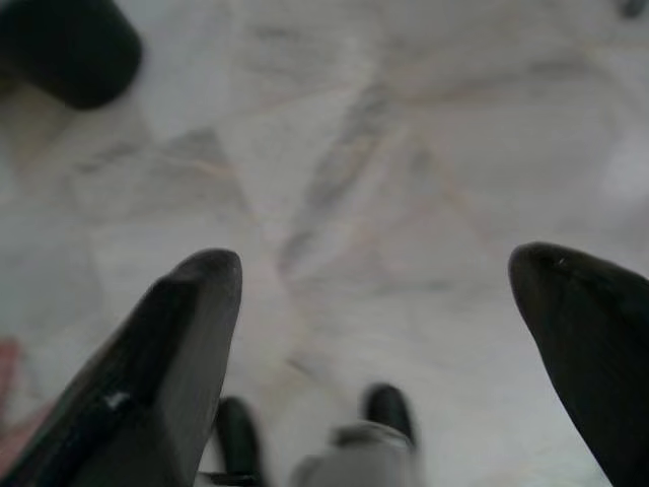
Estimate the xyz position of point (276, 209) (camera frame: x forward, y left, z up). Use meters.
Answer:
(0.750, 0.076, 0.050)

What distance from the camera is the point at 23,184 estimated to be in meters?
0.898

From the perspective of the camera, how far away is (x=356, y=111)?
788mm

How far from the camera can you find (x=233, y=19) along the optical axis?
0.877m

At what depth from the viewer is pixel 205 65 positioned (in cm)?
86.4

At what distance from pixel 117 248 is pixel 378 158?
21.20 inches

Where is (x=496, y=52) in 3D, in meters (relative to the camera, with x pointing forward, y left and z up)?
(0.819, -0.358, 0.369)

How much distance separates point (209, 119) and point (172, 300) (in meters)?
0.829

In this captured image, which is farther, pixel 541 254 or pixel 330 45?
pixel 330 45

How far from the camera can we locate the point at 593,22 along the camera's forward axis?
2.698 feet

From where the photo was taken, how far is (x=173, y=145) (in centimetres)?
83.7

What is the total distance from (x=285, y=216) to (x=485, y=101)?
1.477ft

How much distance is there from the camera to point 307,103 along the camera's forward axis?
0.803 m

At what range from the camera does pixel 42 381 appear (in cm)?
80.3

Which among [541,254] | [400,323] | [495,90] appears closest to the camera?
[541,254]

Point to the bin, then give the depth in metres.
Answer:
(66, 46), 0.760 metres

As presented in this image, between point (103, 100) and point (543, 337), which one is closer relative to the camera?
point (543, 337)

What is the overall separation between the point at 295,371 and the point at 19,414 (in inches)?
22.41
